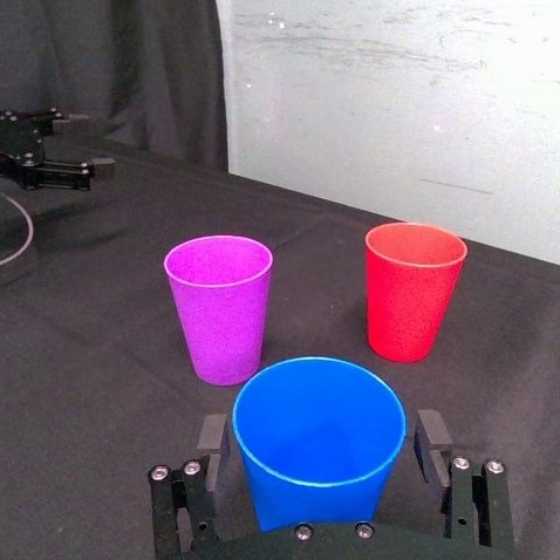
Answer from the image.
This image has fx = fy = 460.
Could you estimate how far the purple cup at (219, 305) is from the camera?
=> Approximately 25.4 cm.
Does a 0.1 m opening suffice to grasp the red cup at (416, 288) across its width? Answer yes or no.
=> Yes
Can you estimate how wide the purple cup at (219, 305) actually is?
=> 5.4 cm or so.
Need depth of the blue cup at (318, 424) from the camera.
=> Somewhere near 20.2 cm.
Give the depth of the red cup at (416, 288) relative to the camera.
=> Maybe 28.0 cm.
